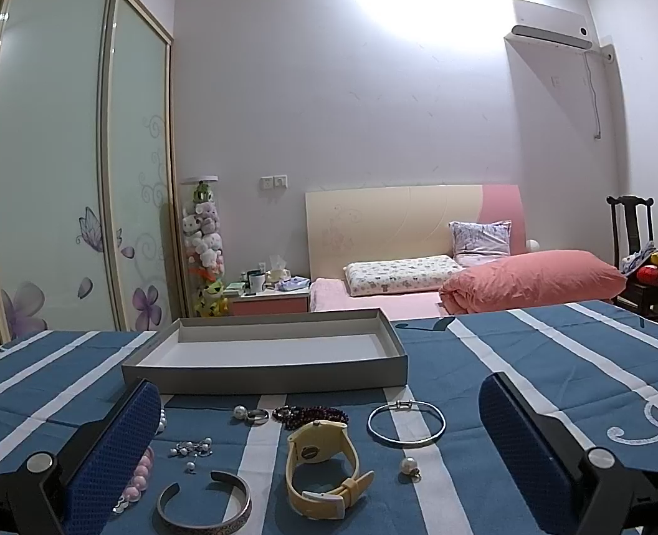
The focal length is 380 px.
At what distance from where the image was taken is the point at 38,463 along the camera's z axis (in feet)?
0.184

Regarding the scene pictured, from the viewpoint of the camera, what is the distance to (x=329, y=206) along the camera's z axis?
2414mm

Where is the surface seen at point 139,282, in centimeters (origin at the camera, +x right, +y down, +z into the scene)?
(-100.8, 8.1, 188.2)

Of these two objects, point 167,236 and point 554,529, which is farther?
point 167,236

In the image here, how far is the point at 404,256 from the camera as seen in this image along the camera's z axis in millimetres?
2437

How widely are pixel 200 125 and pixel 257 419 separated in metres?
2.452

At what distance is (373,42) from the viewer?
91.84 inches

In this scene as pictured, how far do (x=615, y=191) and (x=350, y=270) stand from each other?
7.697 ft

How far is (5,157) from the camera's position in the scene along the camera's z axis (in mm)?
887

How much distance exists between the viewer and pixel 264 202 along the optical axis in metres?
2.457

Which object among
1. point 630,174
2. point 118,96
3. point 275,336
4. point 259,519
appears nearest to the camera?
point 259,519

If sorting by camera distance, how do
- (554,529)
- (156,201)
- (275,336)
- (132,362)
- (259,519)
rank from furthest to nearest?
1. (156,201)
2. (275,336)
3. (132,362)
4. (259,519)
5. (554,529)

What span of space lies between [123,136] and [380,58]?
68.01 inches

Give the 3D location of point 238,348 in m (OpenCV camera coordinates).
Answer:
(-0.132, 0.120, 0.549)

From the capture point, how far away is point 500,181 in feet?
8.086

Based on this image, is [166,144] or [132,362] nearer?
[132,362]

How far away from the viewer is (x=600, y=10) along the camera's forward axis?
7.060 ft

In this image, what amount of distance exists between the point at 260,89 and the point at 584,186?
2520 millimetres

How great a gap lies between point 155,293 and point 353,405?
2.004 metres

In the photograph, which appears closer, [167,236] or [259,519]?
[259,519]

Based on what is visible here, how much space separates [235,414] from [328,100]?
2.391 metres

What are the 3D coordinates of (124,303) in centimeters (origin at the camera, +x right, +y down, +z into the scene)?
(-99.0, 17.7, 167.4)

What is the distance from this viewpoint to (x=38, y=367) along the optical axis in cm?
45.3
